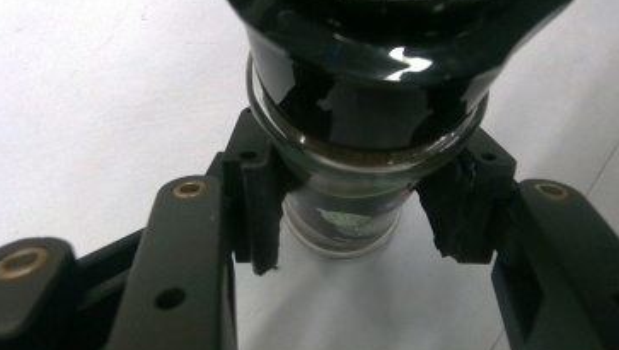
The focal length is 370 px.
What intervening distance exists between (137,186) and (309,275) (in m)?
0.07

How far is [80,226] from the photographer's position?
13.5 cm

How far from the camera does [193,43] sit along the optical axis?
0.544 feet

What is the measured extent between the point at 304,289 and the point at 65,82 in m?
0.13

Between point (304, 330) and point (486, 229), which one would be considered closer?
point (486, 229)

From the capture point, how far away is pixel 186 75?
0.522ft

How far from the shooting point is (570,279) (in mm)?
36

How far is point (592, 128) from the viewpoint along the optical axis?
144mm

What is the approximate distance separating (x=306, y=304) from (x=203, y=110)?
0.09 m

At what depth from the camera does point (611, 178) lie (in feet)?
0.45

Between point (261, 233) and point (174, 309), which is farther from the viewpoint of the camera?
point (261, 233)

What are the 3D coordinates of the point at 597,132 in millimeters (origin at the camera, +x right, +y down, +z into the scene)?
(117, -17, 143)

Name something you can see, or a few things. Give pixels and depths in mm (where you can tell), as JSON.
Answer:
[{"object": "small glass jar", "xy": [348, 222]}, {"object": "glossy black cap", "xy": [374, 65], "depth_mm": 33}]

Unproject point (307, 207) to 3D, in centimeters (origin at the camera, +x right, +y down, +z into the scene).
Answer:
(0.0, 0.7, 7.8)

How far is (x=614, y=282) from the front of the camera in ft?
0.12

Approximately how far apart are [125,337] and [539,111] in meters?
0.17

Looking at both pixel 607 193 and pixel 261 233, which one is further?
pixel 607 193

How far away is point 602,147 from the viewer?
5.54 inches
